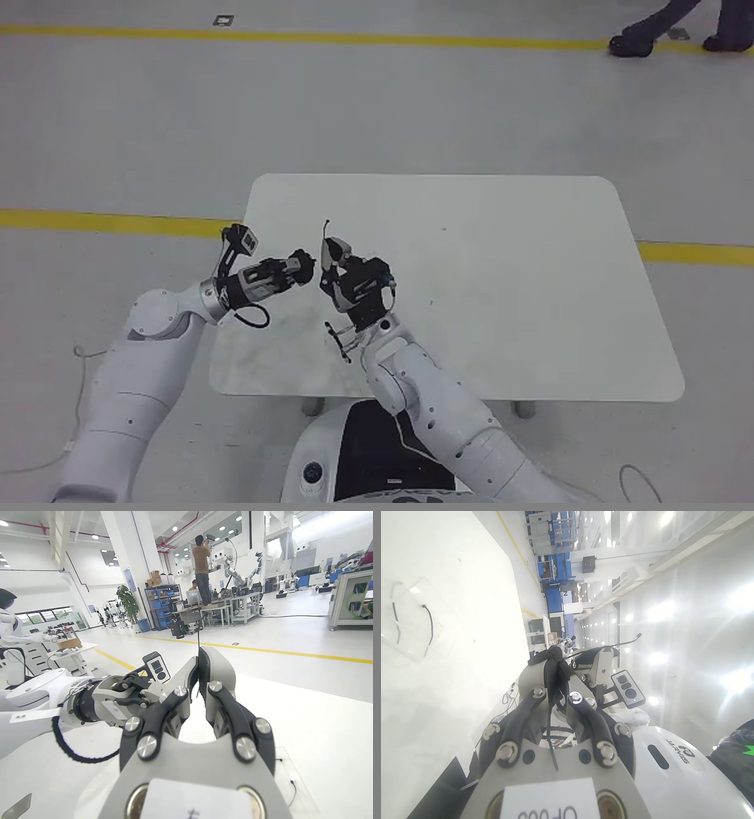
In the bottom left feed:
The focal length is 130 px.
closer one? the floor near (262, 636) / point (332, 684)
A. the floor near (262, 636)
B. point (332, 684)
B.
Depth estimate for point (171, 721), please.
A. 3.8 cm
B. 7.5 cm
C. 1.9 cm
B.
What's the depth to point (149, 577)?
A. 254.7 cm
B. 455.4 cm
B.
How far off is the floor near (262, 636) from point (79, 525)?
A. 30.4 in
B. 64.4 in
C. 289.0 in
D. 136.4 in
C.
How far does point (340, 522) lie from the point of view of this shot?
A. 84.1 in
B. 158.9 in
B.
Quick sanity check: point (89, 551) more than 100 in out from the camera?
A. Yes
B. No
A.
